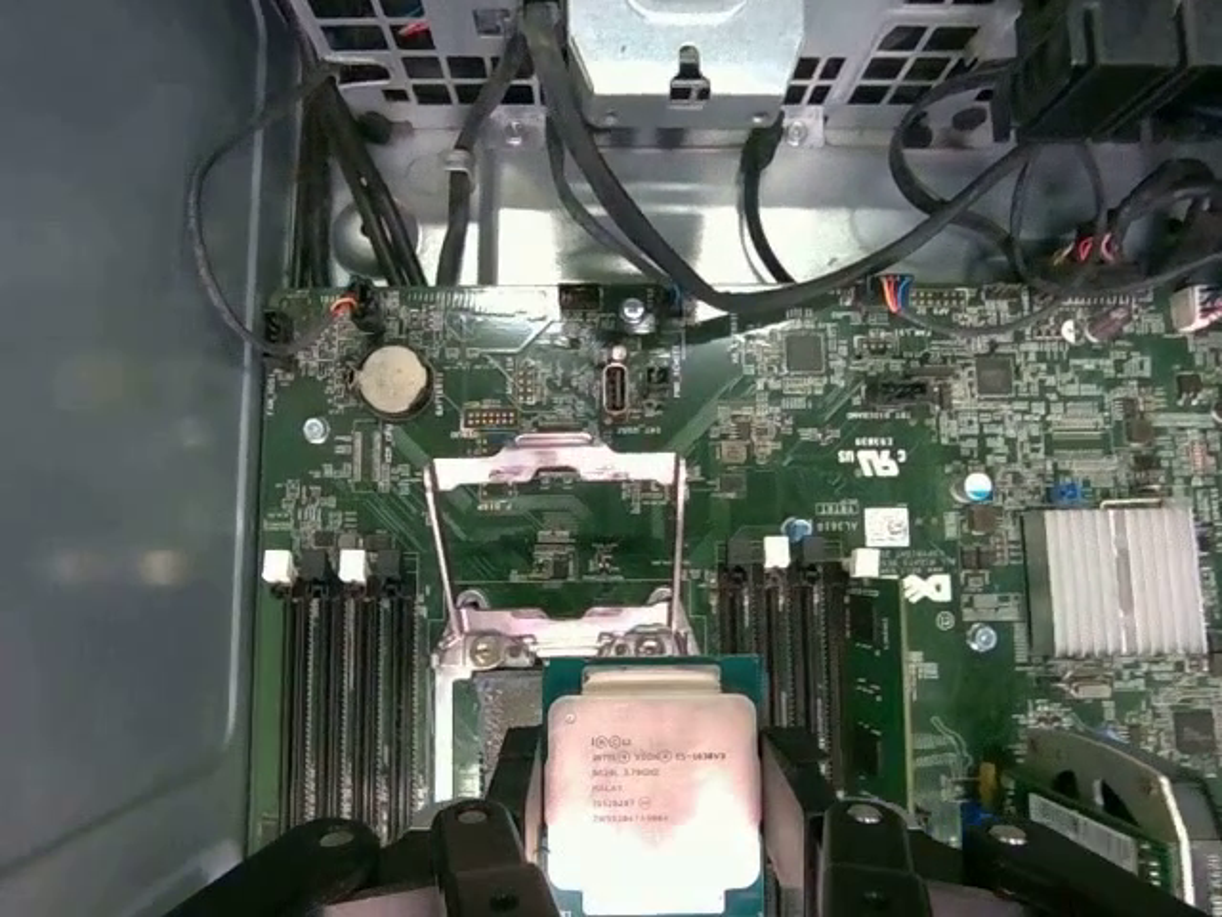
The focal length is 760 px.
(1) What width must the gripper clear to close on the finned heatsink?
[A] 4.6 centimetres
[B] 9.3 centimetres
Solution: [A] 4.6 centimetres
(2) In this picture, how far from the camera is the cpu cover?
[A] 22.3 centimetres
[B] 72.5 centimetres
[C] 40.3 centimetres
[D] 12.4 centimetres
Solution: [A] 22.3 centimetres
